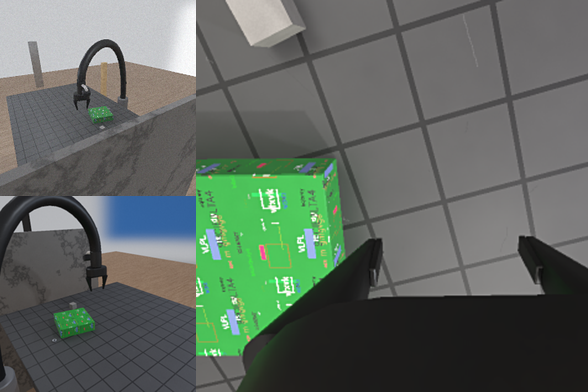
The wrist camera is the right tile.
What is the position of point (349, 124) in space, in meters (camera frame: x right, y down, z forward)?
(-0.027, -0.046, 0.231)

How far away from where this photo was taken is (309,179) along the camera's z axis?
0.207 meters

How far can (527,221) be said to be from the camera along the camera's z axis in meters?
0.247

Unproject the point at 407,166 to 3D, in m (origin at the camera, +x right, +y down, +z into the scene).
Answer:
(0.010, -0.020, 0.239)

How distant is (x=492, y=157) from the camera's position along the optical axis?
23.3 centimetres

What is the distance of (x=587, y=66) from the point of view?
0.686ft

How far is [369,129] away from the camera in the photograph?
0.232m

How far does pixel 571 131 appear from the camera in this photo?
22.3cm

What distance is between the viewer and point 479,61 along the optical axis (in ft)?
0.697

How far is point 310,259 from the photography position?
0.742 ft

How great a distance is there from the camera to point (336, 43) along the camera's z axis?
215mm
